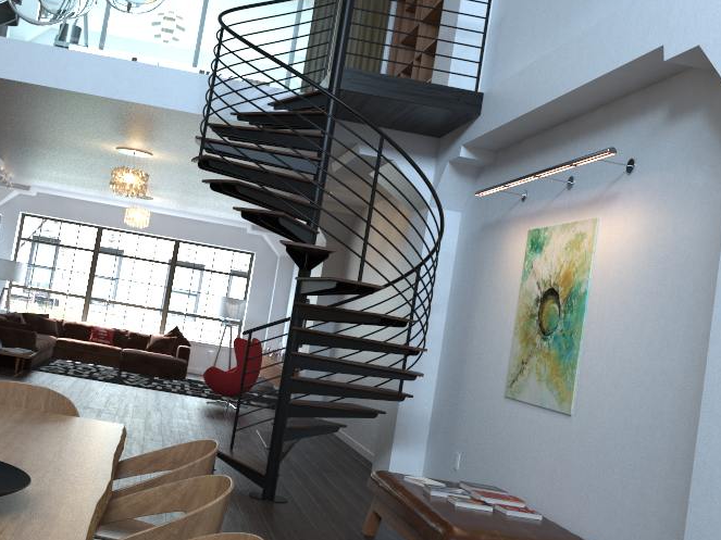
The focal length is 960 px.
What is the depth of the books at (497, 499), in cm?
593.1
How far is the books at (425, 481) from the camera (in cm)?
617.9
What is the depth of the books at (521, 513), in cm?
560.2
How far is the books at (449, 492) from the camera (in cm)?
586.5
